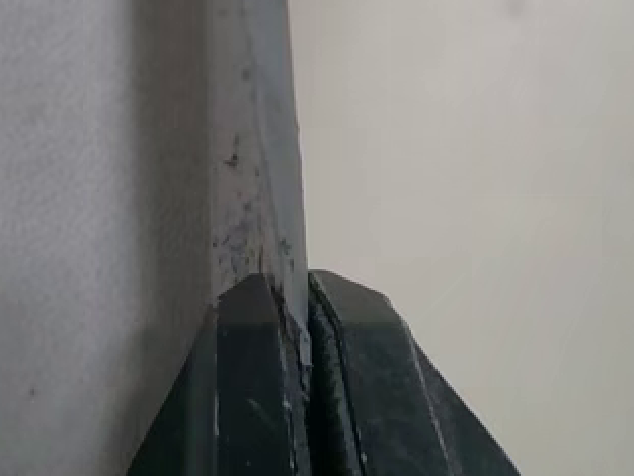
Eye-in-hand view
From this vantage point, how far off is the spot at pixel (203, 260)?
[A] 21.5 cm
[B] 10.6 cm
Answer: B
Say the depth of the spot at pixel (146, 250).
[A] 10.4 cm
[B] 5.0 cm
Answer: A
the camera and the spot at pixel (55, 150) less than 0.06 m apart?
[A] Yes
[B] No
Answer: B
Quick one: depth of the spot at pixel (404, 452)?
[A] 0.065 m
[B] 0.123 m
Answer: A
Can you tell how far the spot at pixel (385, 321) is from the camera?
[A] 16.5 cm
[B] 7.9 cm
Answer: B
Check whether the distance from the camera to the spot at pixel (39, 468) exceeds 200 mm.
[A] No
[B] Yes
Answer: A
